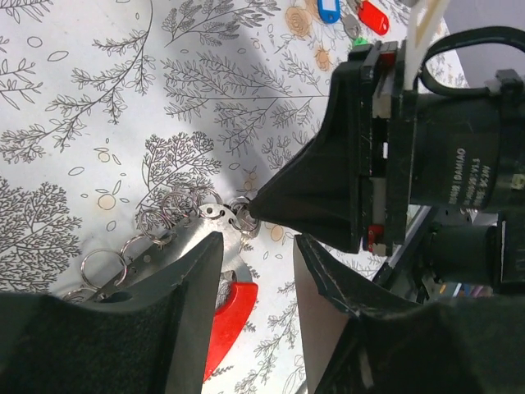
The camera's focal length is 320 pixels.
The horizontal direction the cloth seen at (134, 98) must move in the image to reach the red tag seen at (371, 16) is right.
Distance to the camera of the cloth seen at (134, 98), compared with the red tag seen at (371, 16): closer.
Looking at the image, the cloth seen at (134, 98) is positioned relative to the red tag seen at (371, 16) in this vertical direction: down.
